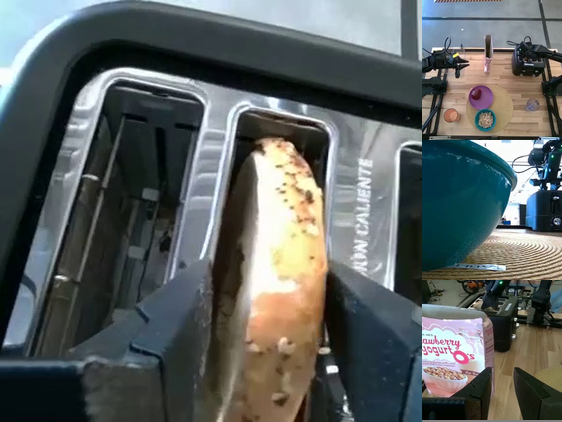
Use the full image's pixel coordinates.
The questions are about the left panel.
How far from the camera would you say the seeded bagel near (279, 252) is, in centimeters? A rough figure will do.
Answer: 9 cm, roughly.
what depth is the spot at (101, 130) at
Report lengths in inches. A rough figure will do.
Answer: The depth is 5 in.
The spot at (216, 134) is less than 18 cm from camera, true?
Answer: yes
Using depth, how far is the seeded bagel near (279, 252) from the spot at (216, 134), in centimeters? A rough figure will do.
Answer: I get 5 cm.
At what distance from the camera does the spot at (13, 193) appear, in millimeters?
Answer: Roughly 105 mm.
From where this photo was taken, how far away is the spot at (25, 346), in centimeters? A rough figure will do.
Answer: Approximately 10 cm.
